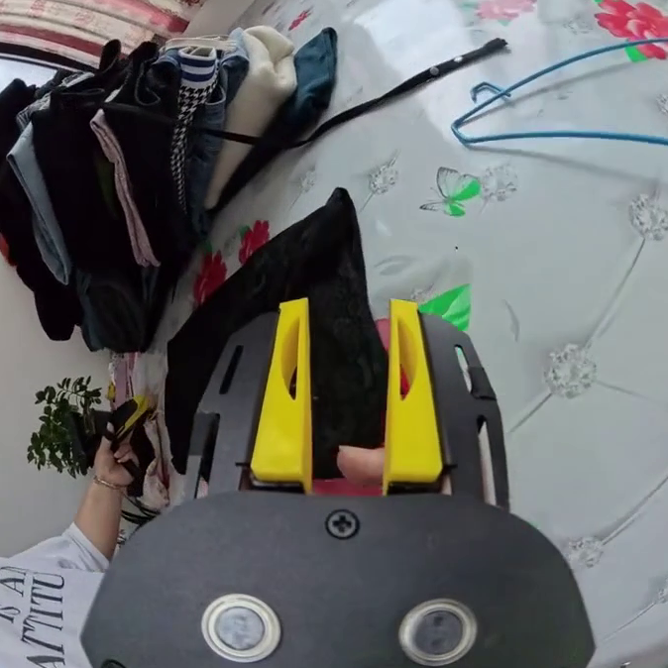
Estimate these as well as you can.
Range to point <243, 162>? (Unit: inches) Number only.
15.7
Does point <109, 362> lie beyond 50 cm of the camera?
yep
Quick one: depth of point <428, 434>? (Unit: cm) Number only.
6.8
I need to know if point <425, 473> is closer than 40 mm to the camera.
nope
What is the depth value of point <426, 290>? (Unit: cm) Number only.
21.6
